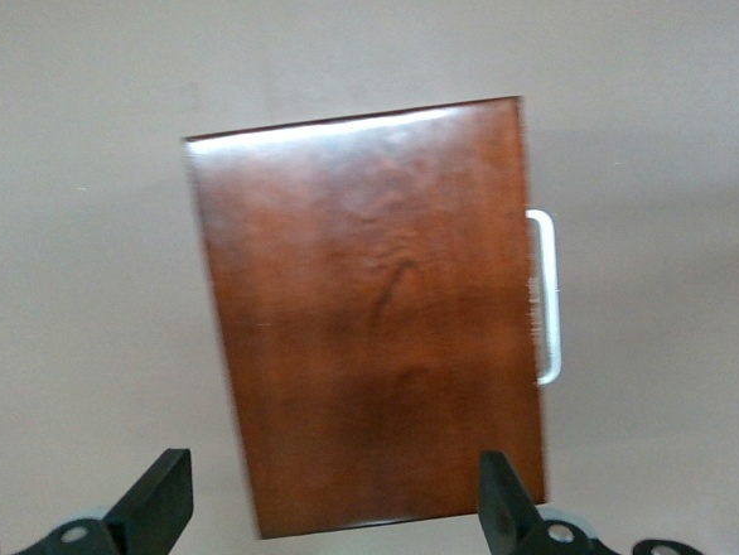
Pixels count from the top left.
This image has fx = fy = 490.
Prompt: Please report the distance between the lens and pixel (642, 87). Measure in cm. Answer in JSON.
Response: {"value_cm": 57}

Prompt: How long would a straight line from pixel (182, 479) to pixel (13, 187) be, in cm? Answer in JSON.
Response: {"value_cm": 58}

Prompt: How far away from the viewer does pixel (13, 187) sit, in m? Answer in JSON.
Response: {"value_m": 0.57}

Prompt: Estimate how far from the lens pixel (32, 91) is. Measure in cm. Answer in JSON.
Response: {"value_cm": 55}

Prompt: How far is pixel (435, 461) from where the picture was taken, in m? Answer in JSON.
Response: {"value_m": 0.42}

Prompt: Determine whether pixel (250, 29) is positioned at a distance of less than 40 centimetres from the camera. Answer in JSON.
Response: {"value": false}

